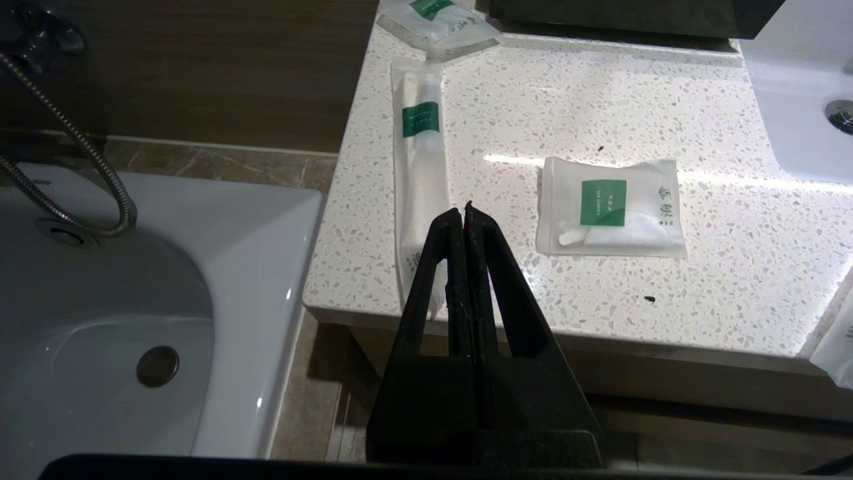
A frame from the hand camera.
Q1. Give me the longest visible dimension of the small packet @ (608, 207).
A1. Roughly 86 millimeters

Q2. For my lab report, what is the width of the small packet @ (608, 207)?
A2. Roughly 54 millimeters

Q3. What's the z-distance of the small packet @ (608, 207) from the camera?
A3. Roughly 264 millimeters

